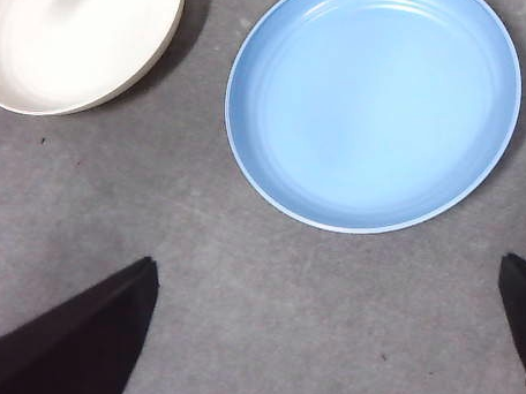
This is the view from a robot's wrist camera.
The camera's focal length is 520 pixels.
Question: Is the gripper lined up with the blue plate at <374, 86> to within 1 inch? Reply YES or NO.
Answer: NO

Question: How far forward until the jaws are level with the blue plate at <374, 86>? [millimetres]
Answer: 261

